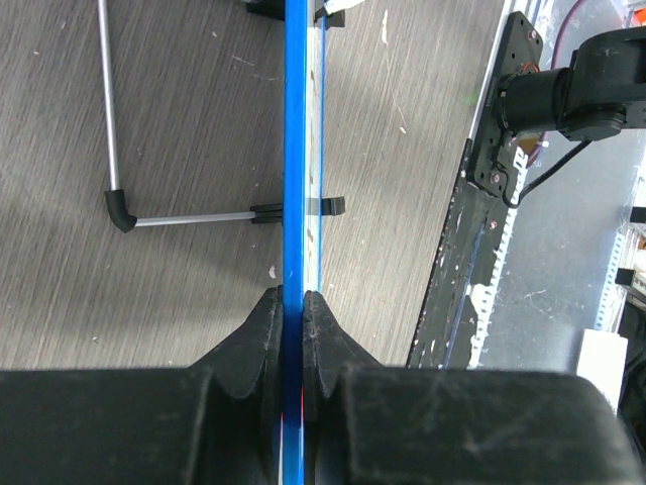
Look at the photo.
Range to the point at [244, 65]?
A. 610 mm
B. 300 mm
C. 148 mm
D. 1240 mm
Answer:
B. 300 mm
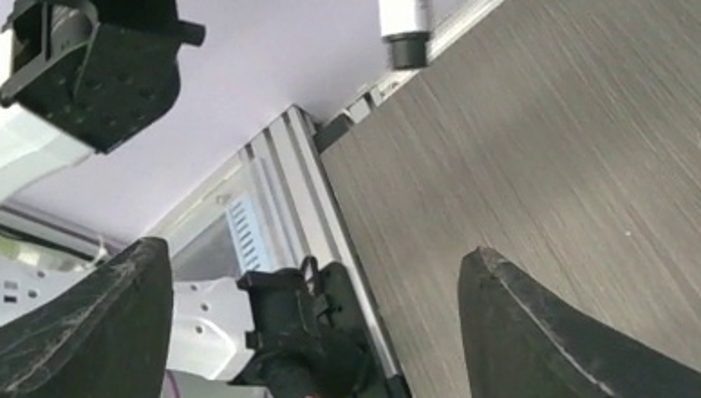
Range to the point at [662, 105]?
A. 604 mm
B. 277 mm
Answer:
A. 604 mm
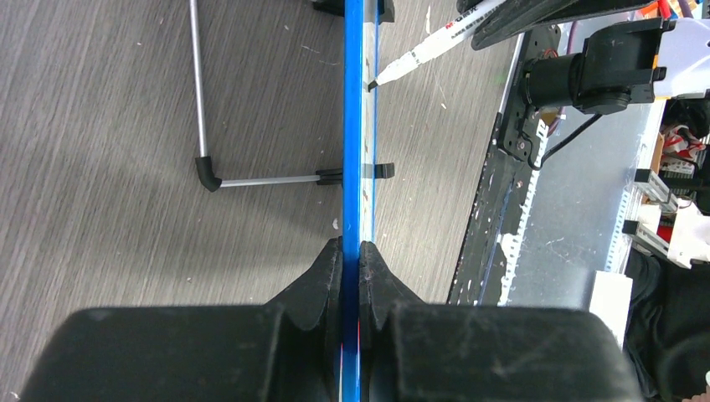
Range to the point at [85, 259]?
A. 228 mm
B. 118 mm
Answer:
A. 228 mm
